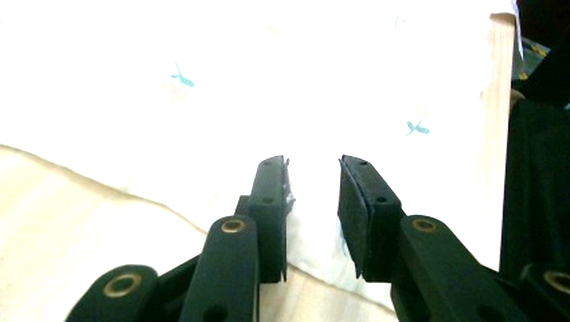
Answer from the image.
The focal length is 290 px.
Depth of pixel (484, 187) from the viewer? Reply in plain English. The distance between the lens and pixel (484, 187) is 0.155m.
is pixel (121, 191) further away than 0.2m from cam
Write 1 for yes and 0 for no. 0
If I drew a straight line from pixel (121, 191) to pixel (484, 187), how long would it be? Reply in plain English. Pixel (121, 191) and pixel (484, 187) sit about 0.178m from each other.
